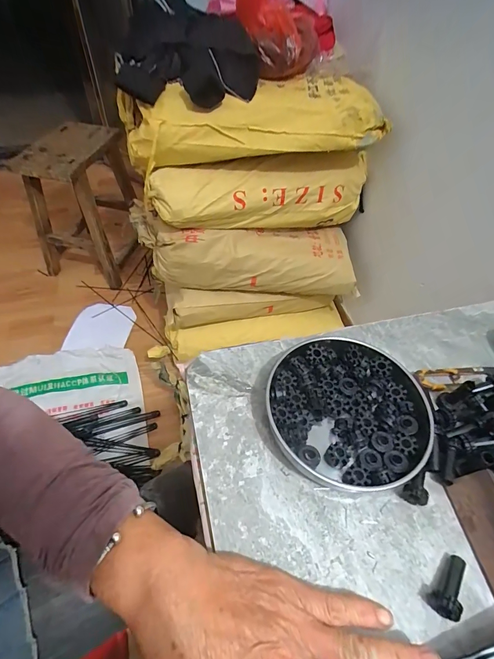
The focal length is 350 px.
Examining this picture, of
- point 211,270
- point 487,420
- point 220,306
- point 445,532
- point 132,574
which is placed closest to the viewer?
point 132,574

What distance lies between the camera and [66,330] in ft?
4.769

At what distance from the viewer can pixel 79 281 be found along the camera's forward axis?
162.0 cm

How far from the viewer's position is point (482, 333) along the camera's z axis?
400 mm

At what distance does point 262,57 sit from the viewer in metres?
0.782

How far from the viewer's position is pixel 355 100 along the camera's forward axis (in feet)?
2.782

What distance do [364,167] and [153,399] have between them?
39.34 inches

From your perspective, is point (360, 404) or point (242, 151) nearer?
point (360, 404)

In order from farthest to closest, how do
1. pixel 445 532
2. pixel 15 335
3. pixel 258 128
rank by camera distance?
1. pixel 15 335
2. pixel 258 128
3. pixel 445 532

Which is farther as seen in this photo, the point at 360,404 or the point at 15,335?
the point at 15,335

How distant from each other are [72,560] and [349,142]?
0.966 metres

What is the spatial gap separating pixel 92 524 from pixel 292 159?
35.57 inches

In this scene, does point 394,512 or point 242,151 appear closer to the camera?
point 394,512

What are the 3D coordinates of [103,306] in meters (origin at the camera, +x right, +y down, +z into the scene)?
(-0.620, -0.099, 1.503)

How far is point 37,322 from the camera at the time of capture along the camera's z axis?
147.0 cm

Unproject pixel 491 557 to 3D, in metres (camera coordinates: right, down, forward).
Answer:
(0.174, 0.162, 0.248)

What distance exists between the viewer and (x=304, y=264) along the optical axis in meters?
1.064

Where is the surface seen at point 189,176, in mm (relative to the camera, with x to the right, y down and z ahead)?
(-146, -387, 882)

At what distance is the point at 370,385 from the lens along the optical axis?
328 mm

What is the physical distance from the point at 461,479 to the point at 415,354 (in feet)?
0.444

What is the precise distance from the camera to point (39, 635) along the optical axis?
1.096 ft

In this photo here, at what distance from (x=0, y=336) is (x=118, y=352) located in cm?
64.6

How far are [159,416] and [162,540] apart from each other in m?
0.969
